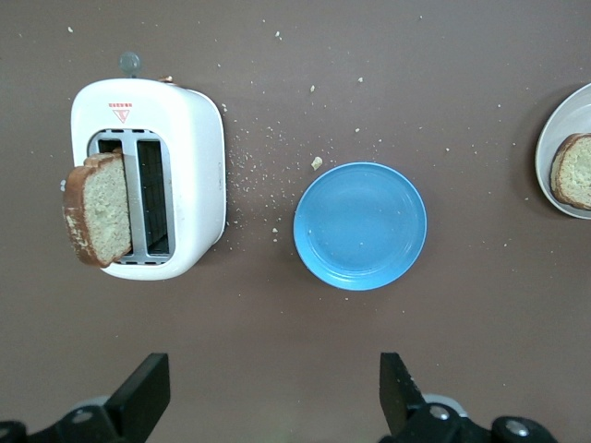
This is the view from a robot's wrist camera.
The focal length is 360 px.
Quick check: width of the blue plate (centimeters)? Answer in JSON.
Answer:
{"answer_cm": 19.6}
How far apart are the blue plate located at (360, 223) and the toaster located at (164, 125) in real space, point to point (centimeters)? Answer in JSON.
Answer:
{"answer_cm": 31.1}
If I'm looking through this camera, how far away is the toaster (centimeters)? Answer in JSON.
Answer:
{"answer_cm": 36.7}
